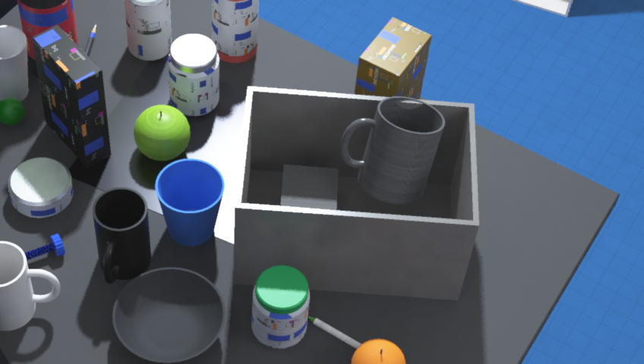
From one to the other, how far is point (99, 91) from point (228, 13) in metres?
0.26

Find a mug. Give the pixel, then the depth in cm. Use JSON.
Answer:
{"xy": [124, 244], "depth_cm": 158.2}

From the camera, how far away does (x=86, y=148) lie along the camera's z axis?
172.1cm

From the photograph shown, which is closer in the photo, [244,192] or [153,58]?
[244,192]

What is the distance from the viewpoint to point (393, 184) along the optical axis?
5.299ft

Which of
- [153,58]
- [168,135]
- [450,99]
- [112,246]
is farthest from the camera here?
[450,99]

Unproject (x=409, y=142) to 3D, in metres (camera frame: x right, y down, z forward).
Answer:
(0.111, -0.051, 1.579)

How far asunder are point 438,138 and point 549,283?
26.4cm

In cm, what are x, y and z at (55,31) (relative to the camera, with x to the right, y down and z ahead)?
(-35.8, -20.2, 167.0)

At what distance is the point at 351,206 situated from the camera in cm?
173.9

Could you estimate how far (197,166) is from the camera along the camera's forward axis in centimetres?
166.3

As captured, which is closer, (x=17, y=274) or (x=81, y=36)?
(x=17, y=274)

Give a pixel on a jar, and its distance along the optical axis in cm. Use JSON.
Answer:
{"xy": [194, 74], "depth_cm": 175.5}

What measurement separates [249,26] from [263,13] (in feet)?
4.47

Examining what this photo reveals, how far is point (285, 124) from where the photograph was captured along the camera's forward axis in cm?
168.8

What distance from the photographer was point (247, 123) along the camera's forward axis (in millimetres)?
1601

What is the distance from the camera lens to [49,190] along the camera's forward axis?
168.3 cm

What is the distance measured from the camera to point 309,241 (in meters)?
1.57

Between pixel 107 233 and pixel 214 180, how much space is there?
17.2 cm
